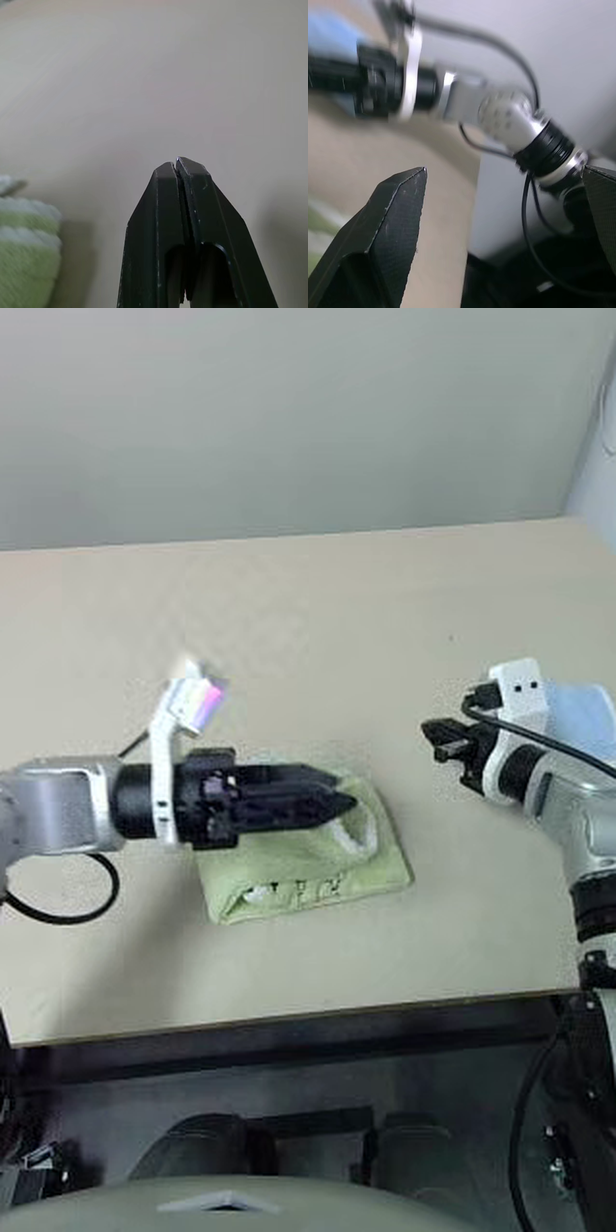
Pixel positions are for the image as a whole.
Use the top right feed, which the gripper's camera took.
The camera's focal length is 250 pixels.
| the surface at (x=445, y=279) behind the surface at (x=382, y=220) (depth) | 7in. |
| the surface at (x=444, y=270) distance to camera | 10in. |
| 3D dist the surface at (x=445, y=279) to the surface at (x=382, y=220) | 8in. |
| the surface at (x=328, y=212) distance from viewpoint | 8in. |
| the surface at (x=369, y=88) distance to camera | 9in. |
